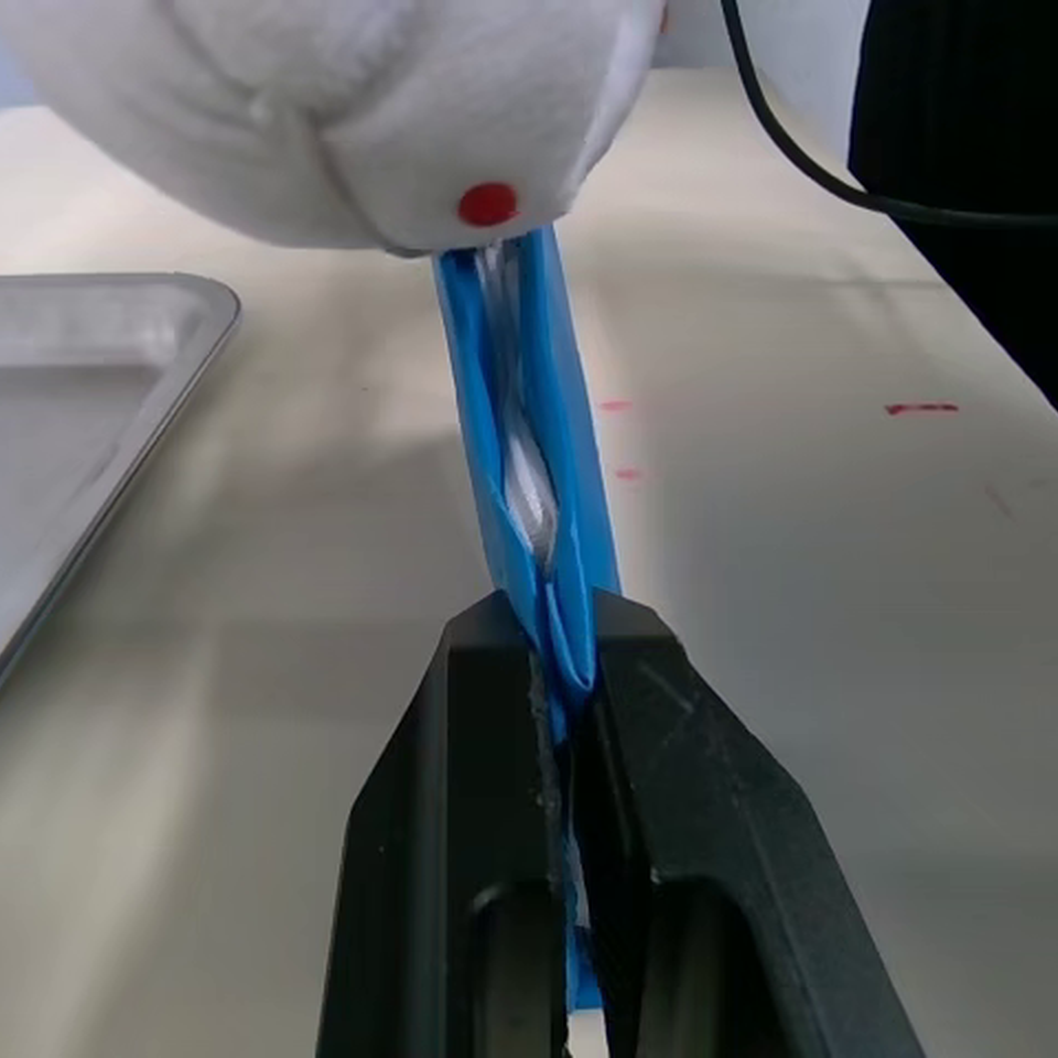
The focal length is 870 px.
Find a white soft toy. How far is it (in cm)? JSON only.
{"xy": [404, 126], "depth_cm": 7.4}
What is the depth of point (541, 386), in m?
0.095
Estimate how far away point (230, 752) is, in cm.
16.9
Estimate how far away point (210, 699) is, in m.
0.179
